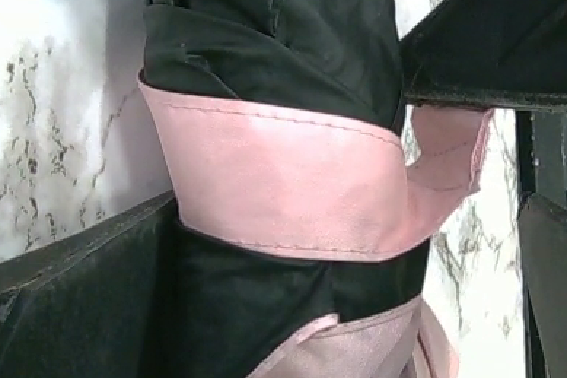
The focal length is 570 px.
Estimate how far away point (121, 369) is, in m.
0.112
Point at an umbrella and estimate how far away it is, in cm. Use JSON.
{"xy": [305, 349], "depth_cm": 11.5}
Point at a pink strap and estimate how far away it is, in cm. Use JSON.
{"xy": [273, 180], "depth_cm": 11.5}
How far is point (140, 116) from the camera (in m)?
0.147
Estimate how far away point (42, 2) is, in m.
0.131
